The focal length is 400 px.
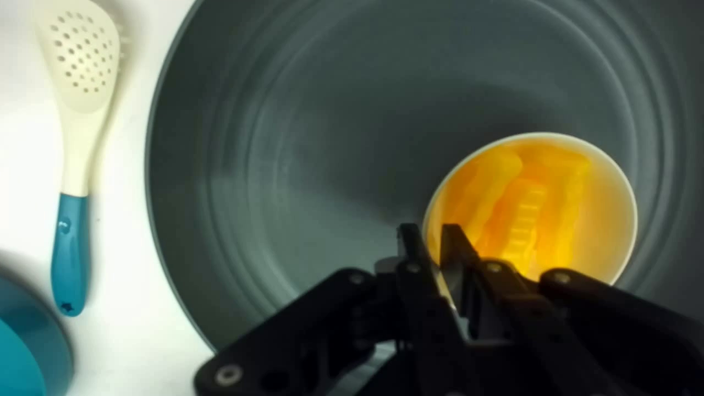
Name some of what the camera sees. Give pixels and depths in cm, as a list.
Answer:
- grey plate [329, 126]: 18.7 cm
- slotted spoon [80, 142]: 19.1 cm
- white bowl [605, 220]: 16.7 cm

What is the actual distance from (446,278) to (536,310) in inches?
2.45

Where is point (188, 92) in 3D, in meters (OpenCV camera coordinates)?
(-0.066, -0.043, 0.162)

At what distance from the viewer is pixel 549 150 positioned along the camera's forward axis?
0.16 metres

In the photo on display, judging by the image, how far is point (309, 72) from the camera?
0.581ft

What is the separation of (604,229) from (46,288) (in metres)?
0.28

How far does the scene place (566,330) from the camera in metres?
0.09

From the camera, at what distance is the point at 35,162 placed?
0.663ft

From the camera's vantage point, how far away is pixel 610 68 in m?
0.17

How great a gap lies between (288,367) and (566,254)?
0.435 ft

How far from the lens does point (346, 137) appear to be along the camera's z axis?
0.19 m

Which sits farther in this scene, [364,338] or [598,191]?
[598,191]

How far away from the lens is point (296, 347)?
9.3cm

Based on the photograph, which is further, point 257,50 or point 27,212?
point 27,212

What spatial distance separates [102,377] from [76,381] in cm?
1.6

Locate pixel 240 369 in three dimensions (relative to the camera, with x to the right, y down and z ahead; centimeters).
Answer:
(-2.4, 3.6, 8.6)

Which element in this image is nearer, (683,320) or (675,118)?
(683,320)

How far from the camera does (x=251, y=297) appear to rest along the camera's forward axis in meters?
0.20
